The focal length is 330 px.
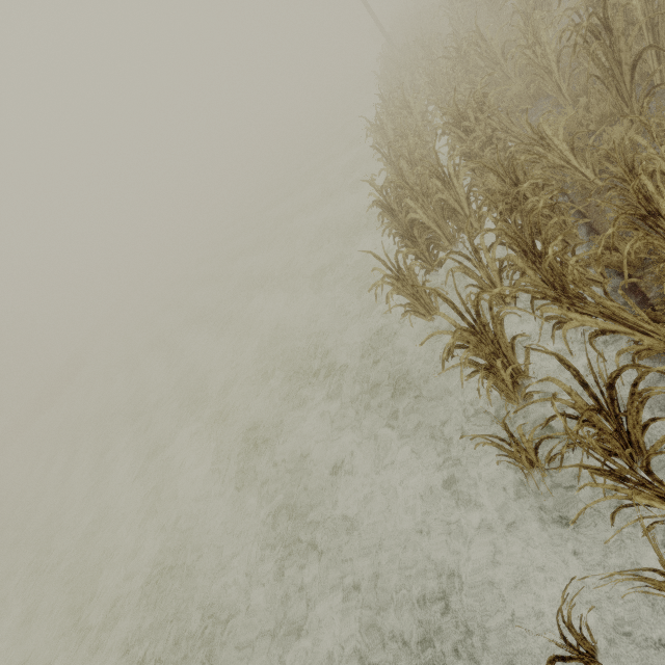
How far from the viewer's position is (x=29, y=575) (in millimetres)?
11602

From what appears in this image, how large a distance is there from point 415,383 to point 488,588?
263 centimetres

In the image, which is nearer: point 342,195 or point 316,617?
point 316,617

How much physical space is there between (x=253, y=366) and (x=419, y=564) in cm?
712

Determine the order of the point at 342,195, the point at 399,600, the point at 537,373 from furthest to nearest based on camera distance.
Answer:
the point at 342,195
the point at 537,373
the point at 399,600

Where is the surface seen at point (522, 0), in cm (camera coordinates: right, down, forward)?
(421, -738, 739)

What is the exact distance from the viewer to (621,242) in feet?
11.4

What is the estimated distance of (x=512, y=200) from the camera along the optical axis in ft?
13.0

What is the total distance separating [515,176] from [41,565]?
17397 millimetres

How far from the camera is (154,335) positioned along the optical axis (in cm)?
2436

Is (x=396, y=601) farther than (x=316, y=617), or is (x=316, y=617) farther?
(x=316, y=617)

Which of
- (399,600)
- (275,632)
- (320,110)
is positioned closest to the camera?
(399,600)

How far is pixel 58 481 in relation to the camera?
16.9 metres

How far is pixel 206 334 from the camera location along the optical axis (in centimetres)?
1541

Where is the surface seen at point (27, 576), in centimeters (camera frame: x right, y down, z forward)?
(-1071, 855, 1167)

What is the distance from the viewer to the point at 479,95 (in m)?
5.62

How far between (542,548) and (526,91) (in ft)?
27.2

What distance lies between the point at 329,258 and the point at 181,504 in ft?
25.8

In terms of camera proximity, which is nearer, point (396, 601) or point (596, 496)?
point (596, 496)

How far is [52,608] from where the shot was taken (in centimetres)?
897
